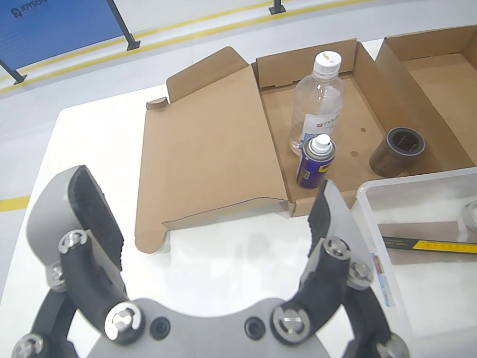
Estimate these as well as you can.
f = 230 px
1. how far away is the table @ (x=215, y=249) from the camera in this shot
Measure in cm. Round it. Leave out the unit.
37
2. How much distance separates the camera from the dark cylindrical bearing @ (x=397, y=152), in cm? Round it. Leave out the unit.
31
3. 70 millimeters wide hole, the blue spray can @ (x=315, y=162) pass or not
yes
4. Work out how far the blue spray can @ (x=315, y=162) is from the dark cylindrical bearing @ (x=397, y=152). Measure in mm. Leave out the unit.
120
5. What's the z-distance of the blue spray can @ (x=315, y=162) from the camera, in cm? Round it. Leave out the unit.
31
